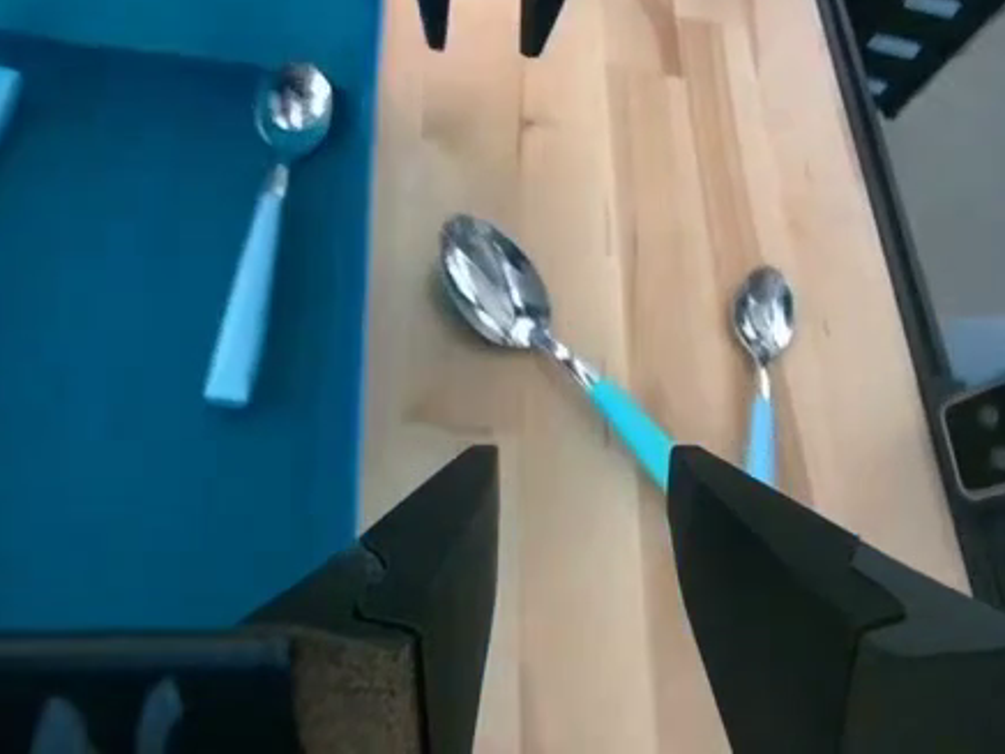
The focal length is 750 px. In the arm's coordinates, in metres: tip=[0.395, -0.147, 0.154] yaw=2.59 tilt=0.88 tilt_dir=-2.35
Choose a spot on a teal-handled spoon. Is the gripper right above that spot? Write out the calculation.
Teal-handled spoon: pixel (489, 273)
Going straight down, the gripper lands at: (426, 630)
Offset right in the image ~ 0.016 m
Offset up in the image ~ 0.129 m
Image right, in the arm's axes = (cos(yaw), sin(yaw)) = (cos(2.59), sin(2.59)) = (-0.852, 0.524)
Image up, in the arm's axes = (-sin(yaw), cos(yaw)) = (-0.524, -0.852)
Move = offset right * image right + offset up * image up = 0.016 * (-0.852, 0.524) + 0.129 * (-0.524, -0.852) = (-0.081, -0.102) m
New position = tip + move = (0.395, -0.147) + (-0.081, -0.102) = (0.314, -0.249) m
Length of the move = sqrt((-0.081)**2 + (-0.102)**2) = 0.130 m
Lined up (within 0.02 m)? 0.130 >= 0.02, so no
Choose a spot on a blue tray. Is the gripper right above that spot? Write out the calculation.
Blue tray: pixel (38, 496)
Going straight down, the gripper lands at: (426, 630)
Offset right in the image ~ -0.123 m
Offset up in the image ~ 0.034 m
Image right, in the arm's axes = (cos(yaw), sin(yaw)) = (cos(2.59), sin(2.59)) = (-0.852, 0.524)
Image up, in the arm's axes = (-sin(yaw), cos(yaw)) = (-0.524, -0.852)
Move = offset right * image right + offset up * image up = -0.123 * (-0.852, 0.524) + 0.034 * (-0.524, -0.852) = (0.087, -0.093) m
New position = tip + move = (0.395, -0.147) + (0.087, -0.093) = (0.482, -0.240) m
Length of the move = sqrt(0.087**2 + (-0.093)**2) = 0.127 m
Lined up (within 0.02 m)? 0.127 >= 0.02, so no
